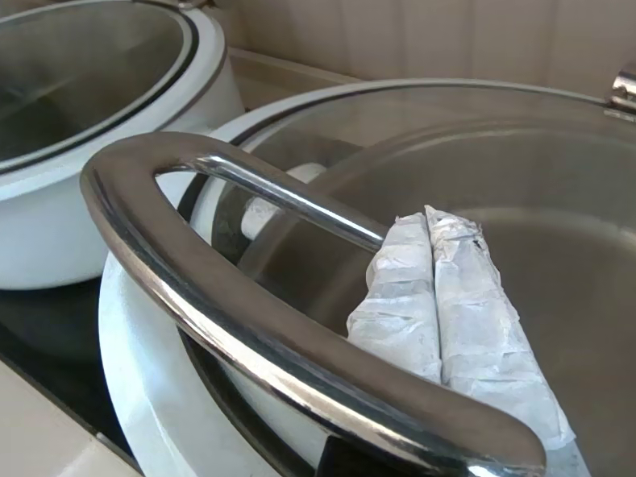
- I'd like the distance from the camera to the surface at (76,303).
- 452 millimetres
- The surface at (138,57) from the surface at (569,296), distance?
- 488 millimetres
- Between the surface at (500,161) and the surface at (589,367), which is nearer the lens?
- the surface at (589,367)
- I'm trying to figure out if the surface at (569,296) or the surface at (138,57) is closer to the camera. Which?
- the surface at (569,296)
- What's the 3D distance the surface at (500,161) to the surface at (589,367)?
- 128 millimetres
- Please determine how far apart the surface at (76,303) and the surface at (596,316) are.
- 396 millimetres
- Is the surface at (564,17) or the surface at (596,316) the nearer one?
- the surface at (596,316)
